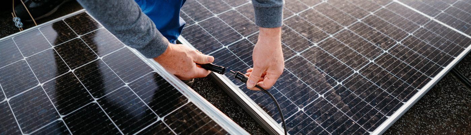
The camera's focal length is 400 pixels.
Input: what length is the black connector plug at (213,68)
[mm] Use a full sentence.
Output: The actual length of the black connector plug at (213,68) is close to 65 mm.
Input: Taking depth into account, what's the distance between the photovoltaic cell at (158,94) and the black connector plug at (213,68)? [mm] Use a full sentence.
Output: In the real scene, the photovoltaic cell at (158,94) and the black connector plug at (213,68) are separated by 135 mm, point to point.
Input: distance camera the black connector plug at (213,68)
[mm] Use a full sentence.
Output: Along the camera's viewing axis, the black connector plug at (213,68) is 873 mm out.
